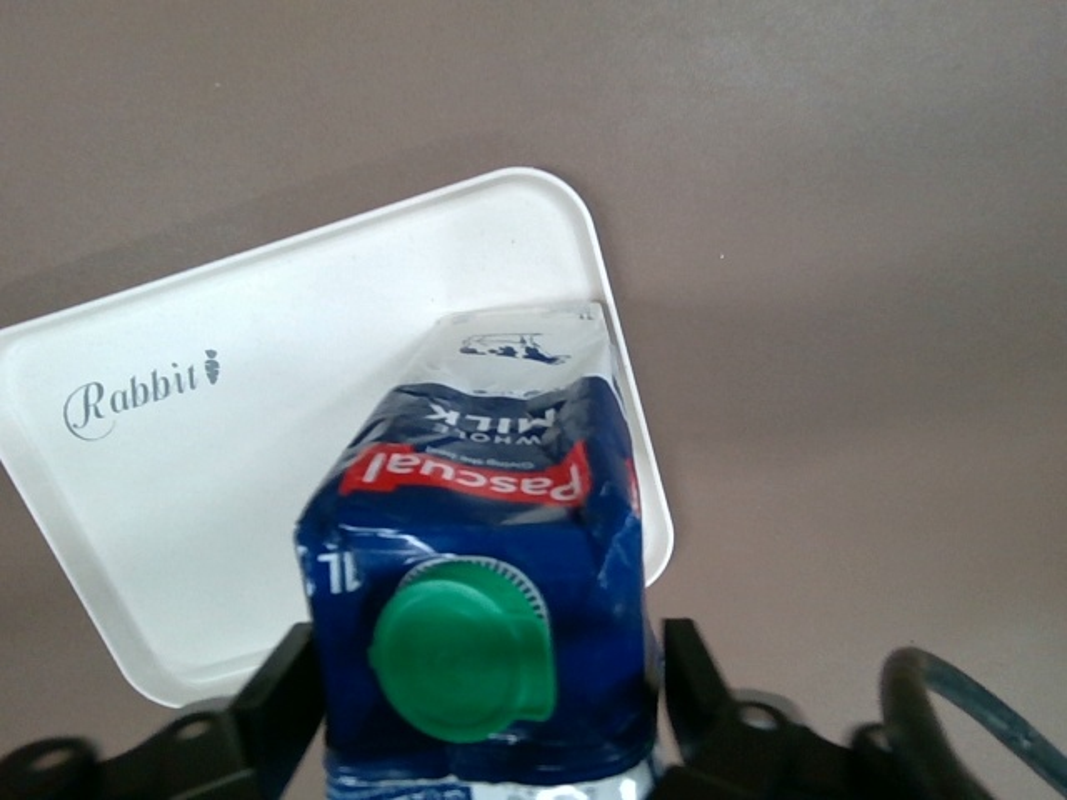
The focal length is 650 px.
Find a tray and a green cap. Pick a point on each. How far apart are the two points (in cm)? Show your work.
Tray: at (200, 500), depth ≈ 32.6 cm
Green cap: at (459, 650), depth ≈ 11.9 cm
Offset in the image plane ≈ 15.7 cm
Depth offset = 32.6 - 11.9 = 20.7 cm
Straight-line distance = √(offset in the image plane² + depth offset²) = √(15.7² + 20.7²) = 26.0 cm
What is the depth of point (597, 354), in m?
0.23
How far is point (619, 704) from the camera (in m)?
0.13
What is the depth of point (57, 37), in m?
0.27
